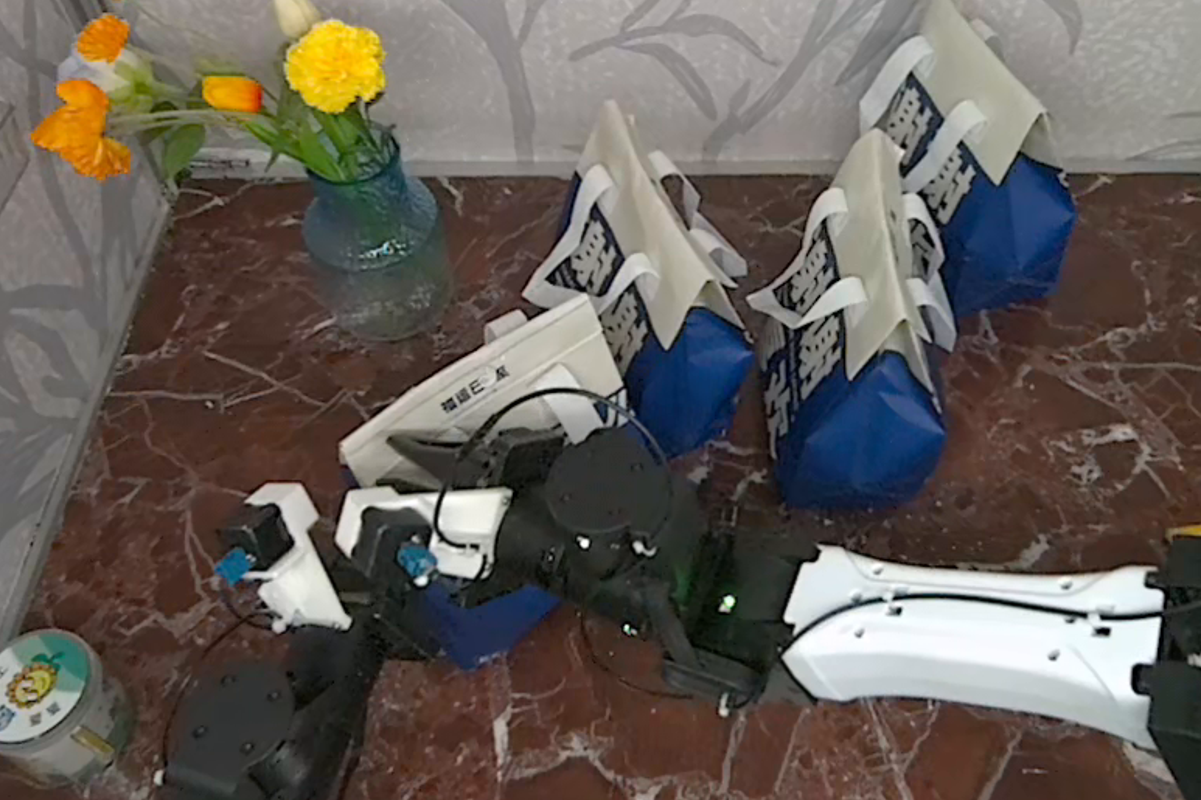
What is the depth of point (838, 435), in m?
0.898
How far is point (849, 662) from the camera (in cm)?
55.5
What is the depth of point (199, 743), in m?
0.577
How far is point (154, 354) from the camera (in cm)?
108.5
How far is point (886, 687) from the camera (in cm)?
56.3
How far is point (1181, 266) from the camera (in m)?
1.153
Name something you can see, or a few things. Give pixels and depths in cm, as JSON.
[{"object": "blue glass vase", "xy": [376, 257], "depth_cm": 101.0}, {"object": "artificial flower bouquet", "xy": [111, 93], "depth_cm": 92.9}]
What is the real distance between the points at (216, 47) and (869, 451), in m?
0.752
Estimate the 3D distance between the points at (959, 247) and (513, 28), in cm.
48.4
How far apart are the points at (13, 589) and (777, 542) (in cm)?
73.7
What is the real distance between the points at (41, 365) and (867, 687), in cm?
83.2
